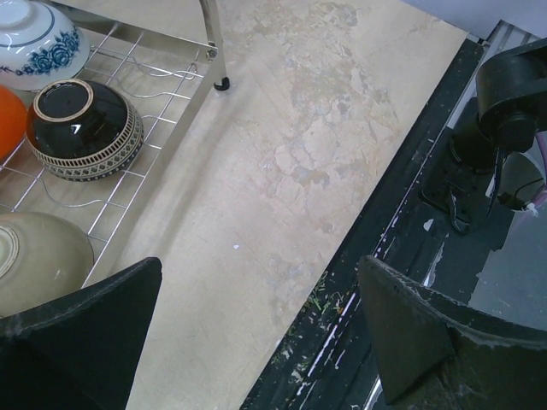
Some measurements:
Query: sideways move needed to align with the tan bowl @ column 38, row 269? Report lengths in inches. Round it. Spell it out.
Result: Left by seven inches
Query: Where does the black bowl @ column 83, row 128 sit laterally compared with the fingertips? Report lengths in inches. Round it. Spell it out.
Result: Left by seven inches
Query: 15 inches forward along the gripper axis — would that still leave it short of the black bowl @ column 83, row 128? Answer yes or no.
Result: No
Query: Checking: how far is the tan bowl @ column 38, row 269 from my camera right now? Report lengths in inches. Round it. Spell it out.
Result: Ten inches
